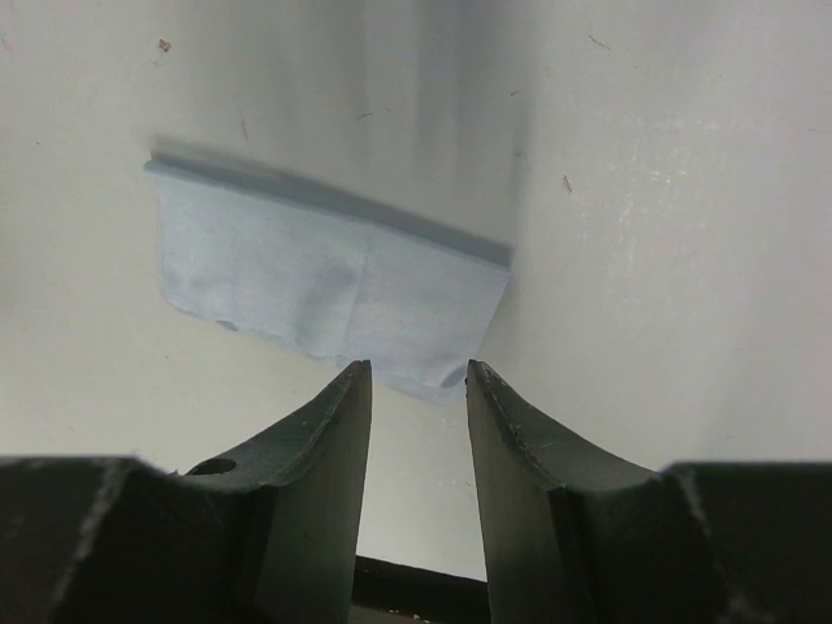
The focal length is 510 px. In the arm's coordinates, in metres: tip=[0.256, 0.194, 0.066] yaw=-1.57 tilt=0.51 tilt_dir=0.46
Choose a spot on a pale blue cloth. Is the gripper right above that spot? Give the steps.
Pale blue cloth: pixel (325, 278)
Where the gripper would land: (450, 307)
Gap right in the picture ≈ -0.049 m
Gap up in the picture ≈ 0.008 m
Picture right, in the arm's axes = (cos(yaw), sin(yaw)) = (cos(-1.57), sin(-1.57)) = (0.001, -1.000)
Picture up, in the arm's axes = (-sin(yaw), cos(yaw)) = (1.000, 0.001)
Move = gap right × picture right + gap up × picture up = -0.049 × (0.001, -1.000) + 0.008 × (1.000, 0.001) = (0.008, 0.049) m
Target = tip + move = (0.256, 0.194) + (0.008, 0.049) = (0.264, 0.243) m
Distance to move = √(0.008² + 0.049²) = 0.050 m
Lined up (within 0.02 m)? 0.050 ≥ 0.02, so no
